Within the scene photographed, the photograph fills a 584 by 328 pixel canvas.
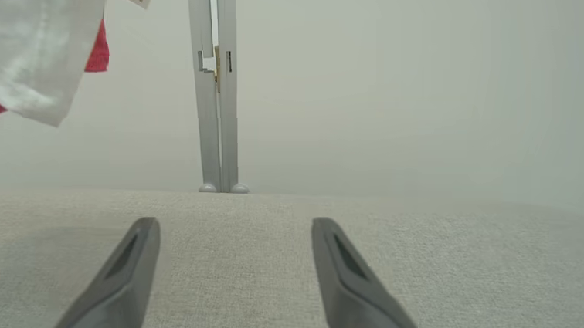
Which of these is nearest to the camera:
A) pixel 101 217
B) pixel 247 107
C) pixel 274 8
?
pixel 101 217

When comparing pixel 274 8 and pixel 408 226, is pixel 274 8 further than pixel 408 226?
Yes

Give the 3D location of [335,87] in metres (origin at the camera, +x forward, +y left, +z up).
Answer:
(0.705, -0.073, 0.131)

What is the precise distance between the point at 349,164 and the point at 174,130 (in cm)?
34.2

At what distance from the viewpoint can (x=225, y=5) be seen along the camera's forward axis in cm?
65.3

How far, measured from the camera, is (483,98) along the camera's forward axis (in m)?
0.715

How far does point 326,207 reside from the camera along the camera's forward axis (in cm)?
45.2

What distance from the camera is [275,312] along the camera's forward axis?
0.284m

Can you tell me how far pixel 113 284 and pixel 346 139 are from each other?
68.1cm

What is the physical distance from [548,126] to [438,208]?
39.2cm

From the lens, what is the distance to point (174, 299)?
0.932 ft

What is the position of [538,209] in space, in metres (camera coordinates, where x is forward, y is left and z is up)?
(0.489, -0.280, -0.054)

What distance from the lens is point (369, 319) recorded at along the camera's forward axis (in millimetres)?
78

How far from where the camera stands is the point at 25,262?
1.013ft

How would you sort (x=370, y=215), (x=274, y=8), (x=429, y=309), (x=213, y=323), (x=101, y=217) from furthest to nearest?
(x=274, y=8) > (x=370, y=215) > (x=101, y=217) > (x=429, y=309) > (x=213, y=323)

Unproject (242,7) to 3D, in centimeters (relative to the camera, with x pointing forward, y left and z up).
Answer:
(65.4, 8.3, 26.0)

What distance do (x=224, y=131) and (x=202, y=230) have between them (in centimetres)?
38.1

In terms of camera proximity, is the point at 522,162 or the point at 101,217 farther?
the point at 522,162

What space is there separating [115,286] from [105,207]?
0.386 meters

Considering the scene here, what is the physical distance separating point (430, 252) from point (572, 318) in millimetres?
109

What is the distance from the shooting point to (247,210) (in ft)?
1.414

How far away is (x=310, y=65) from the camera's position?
69.0cm

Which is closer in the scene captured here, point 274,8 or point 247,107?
point 274,8
